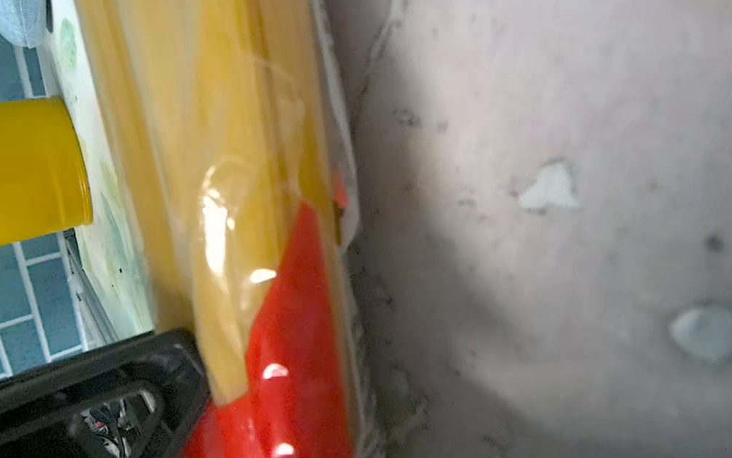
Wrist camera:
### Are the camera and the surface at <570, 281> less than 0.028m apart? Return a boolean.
False

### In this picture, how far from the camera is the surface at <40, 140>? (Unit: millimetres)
312mm.

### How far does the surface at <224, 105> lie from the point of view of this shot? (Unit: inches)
2.6in.

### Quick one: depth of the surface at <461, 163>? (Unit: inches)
3.1in.

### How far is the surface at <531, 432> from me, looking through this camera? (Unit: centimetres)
8.1cm.

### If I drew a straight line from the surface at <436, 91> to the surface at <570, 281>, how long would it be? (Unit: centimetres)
3.3cm.

